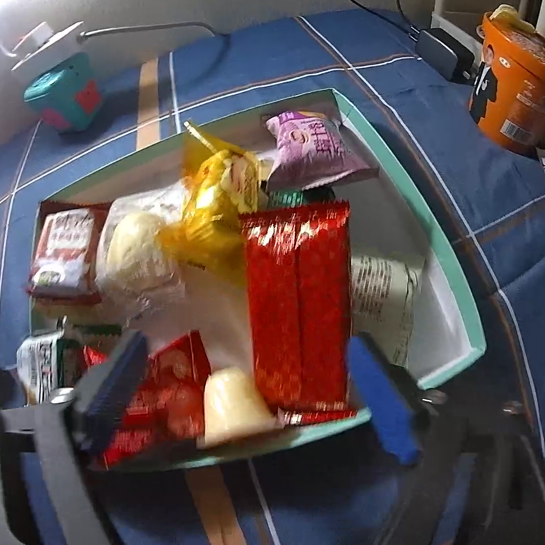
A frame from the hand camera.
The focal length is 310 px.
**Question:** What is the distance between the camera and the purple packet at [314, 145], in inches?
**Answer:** about 6.7 in

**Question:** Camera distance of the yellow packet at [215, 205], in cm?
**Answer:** about 17.5 cm

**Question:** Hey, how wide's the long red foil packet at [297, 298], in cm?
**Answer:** about 5.3 cm

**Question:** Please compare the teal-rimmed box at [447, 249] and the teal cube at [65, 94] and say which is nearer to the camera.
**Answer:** the teal-rimmed box

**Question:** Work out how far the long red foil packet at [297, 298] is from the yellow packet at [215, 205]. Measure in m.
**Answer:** about 0.071 m

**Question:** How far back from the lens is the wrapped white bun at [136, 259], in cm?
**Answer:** about 16.8 cm

